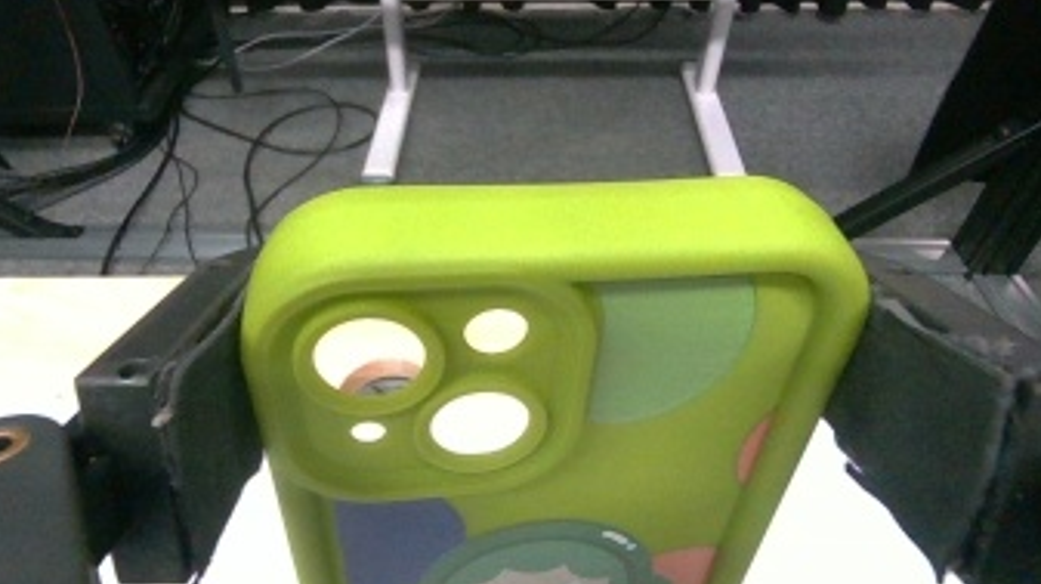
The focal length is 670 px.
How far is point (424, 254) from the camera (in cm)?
7.2
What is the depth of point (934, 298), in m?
0.08
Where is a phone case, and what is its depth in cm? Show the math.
Position in the image: (545, 356)
Endpoints: (254, 400), (826, 400)
Apparent size = 826 - 254 = 572 px
True size ≈ 7.1 cm
Depth = focal length · true size / apparent size = 670 · 7.1 / 572 = 8.3 cm
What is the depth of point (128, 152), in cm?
150.5
